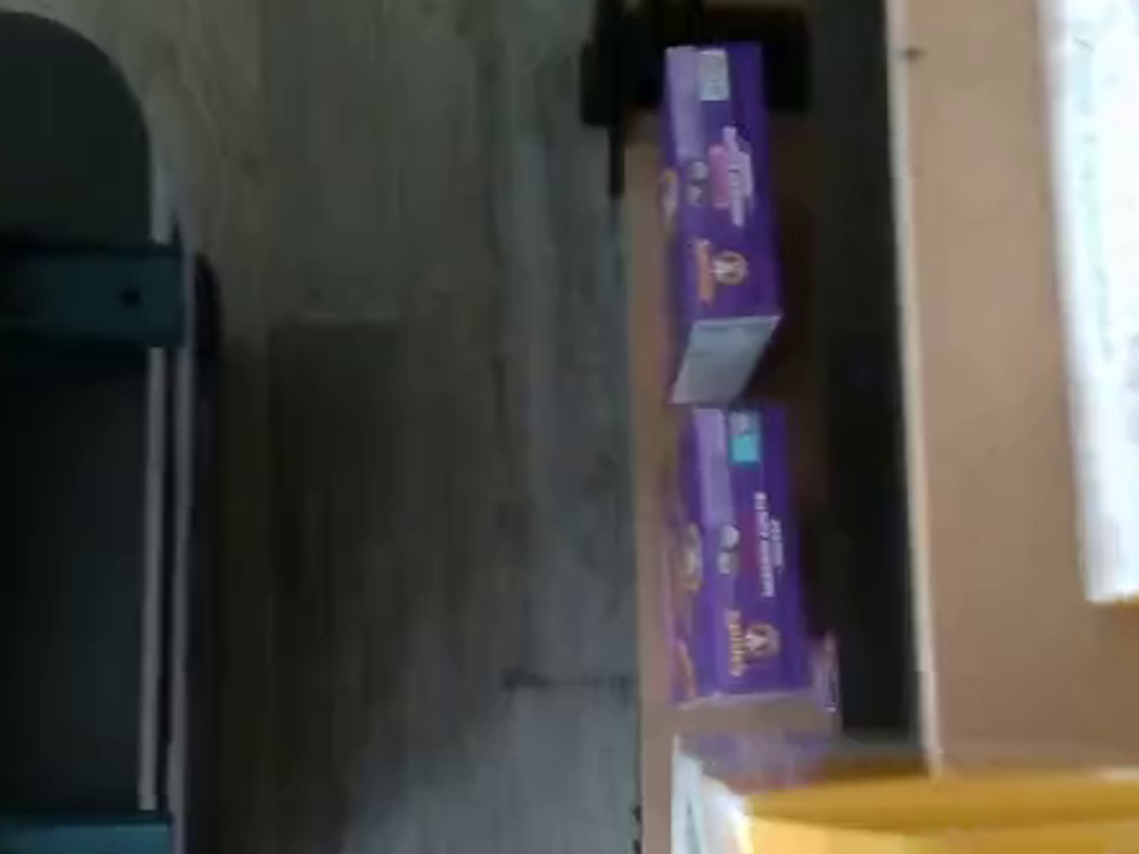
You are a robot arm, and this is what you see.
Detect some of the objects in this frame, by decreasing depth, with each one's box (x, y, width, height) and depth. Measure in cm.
purple box: [661, 44, 121, 360], 77.3 cm
purple box: [668, 406, 144, 299], 74.4 cm

